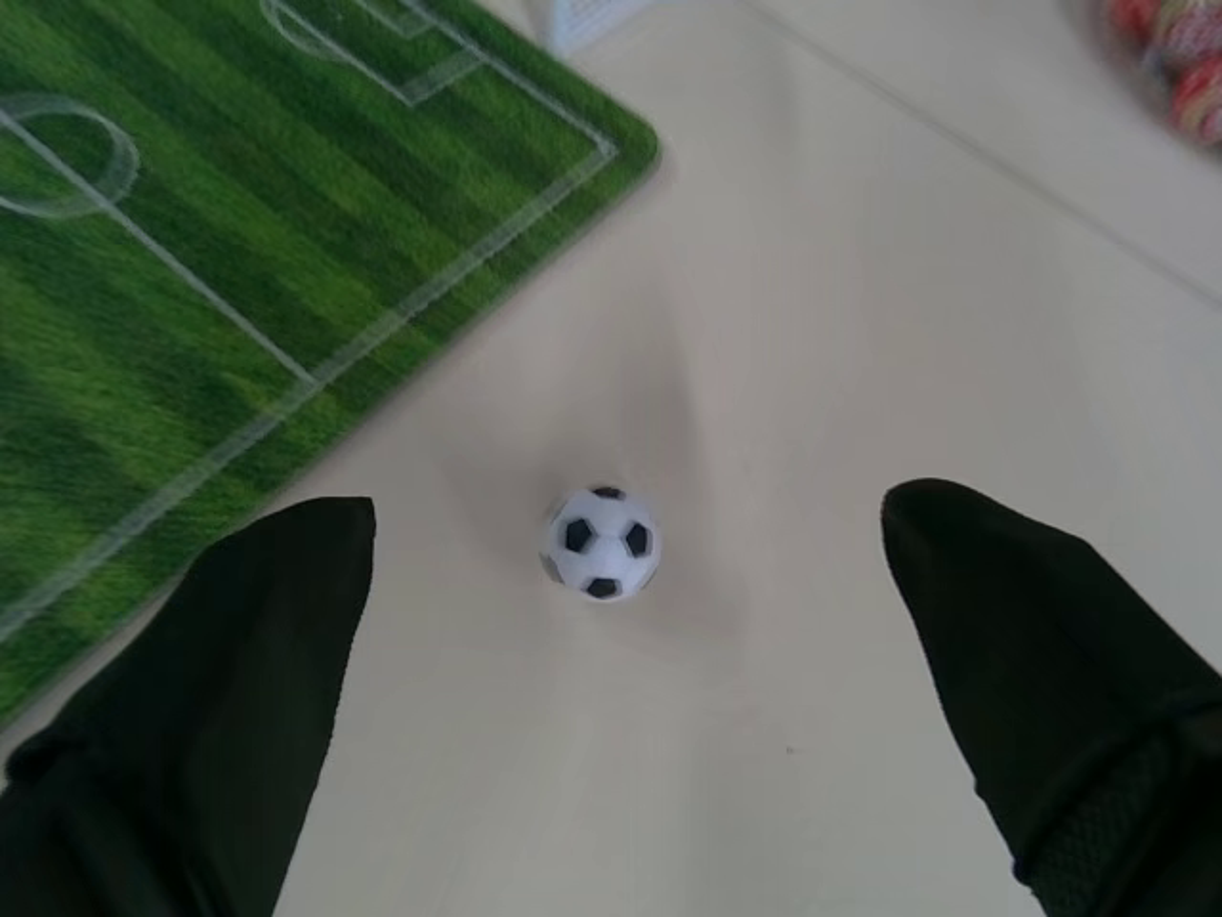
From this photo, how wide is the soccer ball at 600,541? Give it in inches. 0.8 inches
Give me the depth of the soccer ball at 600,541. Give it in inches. 5.3 inches
